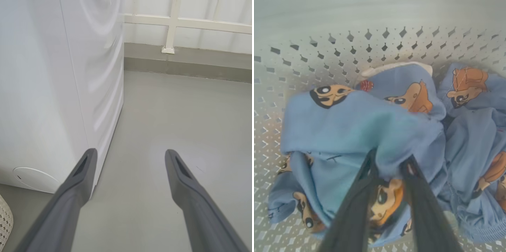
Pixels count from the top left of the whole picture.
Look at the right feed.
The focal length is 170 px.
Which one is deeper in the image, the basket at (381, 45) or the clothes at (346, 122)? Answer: It's the basket.
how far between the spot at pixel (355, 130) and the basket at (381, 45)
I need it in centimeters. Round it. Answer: ~7 centimeters
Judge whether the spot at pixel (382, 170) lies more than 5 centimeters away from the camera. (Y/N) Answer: Y
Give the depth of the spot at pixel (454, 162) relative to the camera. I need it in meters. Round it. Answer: 0.13 meters.
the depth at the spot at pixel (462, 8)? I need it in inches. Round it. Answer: Estimated at 4 inches.
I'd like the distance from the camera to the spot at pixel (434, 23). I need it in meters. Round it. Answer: Estimated at 0.11 meters.
